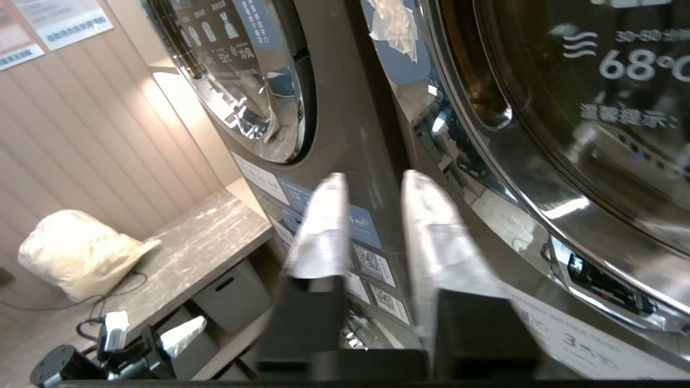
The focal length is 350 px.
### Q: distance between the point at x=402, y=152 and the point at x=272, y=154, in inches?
11.8

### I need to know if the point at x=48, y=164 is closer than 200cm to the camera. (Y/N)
Y

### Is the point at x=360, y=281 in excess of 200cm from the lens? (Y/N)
N

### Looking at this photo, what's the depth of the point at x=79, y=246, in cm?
127.5

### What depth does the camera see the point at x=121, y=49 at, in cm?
125.3

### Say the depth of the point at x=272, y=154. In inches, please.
27.2

